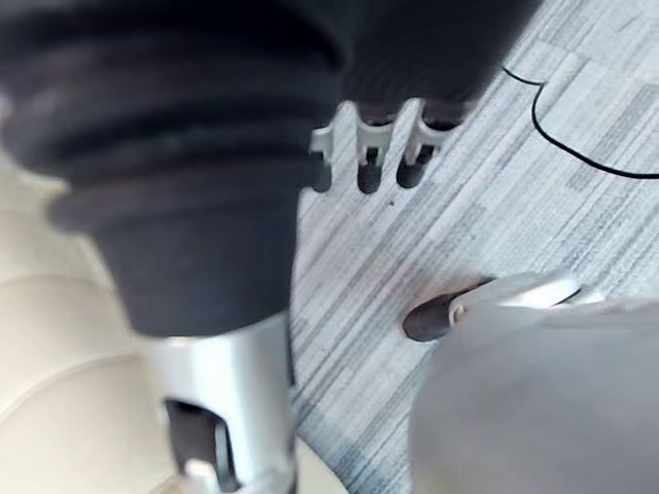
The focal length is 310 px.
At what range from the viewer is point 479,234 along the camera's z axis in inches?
20.90

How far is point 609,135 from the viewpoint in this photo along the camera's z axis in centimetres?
49.0

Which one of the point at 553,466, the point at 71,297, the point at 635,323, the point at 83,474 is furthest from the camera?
the point at 71,297

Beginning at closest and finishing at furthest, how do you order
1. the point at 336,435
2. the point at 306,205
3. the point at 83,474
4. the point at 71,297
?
the point at 83,474
the point at 71,297
the point at 336,435
the point at 306,205

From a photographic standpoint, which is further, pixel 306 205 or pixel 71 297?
pixel 306 205

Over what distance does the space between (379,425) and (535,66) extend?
685 mm

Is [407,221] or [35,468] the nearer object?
[35,468]

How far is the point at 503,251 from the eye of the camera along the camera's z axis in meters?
0.513

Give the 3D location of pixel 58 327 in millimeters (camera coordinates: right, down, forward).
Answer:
(-342, 90, 400)

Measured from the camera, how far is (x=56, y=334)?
0.392m

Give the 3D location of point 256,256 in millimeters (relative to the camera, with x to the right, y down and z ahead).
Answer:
(-10, 0, 48)

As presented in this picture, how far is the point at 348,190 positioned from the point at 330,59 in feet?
1.949

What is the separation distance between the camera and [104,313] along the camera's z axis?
46.5 centimetres

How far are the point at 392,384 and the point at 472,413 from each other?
1.121ft

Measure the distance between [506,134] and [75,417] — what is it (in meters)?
0.741

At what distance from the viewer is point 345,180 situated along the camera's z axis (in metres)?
0.635

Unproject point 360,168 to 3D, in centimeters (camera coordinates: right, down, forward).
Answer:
(2.0, -4.7, 15.9)

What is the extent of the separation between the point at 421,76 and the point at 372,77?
0.034 ft

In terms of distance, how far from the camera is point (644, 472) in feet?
0.365

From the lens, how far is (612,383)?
0.149 m

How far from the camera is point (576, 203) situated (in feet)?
1.610

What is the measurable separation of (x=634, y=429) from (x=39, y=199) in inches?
33.62
